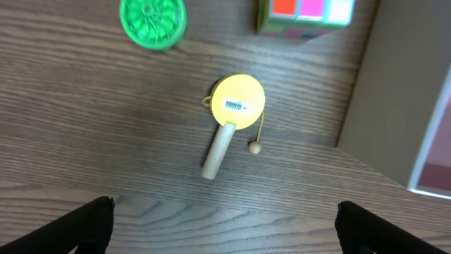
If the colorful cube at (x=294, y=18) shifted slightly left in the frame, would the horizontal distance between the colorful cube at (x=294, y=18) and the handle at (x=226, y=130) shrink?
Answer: Yes.
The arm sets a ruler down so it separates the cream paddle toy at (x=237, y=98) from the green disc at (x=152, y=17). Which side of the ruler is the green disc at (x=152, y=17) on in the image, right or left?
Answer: Left.
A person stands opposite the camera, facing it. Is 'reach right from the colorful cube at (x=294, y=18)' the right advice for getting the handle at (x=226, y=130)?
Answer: Yes.
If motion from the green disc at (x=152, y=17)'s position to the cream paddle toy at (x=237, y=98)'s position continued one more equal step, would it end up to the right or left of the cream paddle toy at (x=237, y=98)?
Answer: Right.
